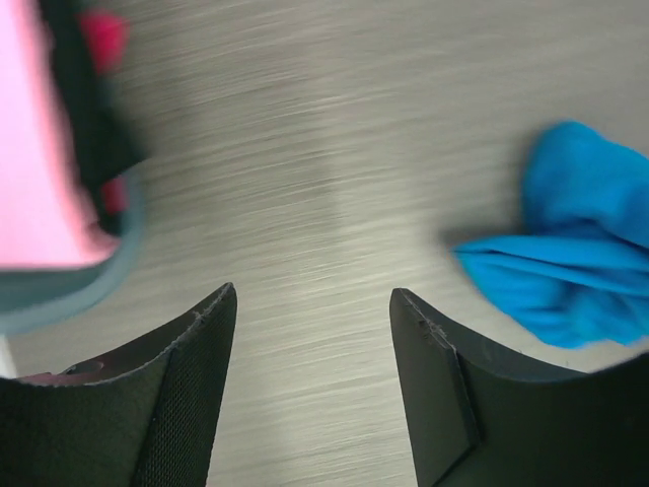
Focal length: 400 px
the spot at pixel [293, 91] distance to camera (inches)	13.7
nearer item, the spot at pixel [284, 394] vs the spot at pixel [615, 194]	spot at pixel [615, 194]
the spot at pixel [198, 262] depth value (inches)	14.6
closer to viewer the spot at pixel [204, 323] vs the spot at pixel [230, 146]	spot at pixel [204, 323]
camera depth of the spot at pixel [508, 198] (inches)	14.2
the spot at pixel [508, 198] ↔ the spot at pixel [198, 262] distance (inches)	11.5
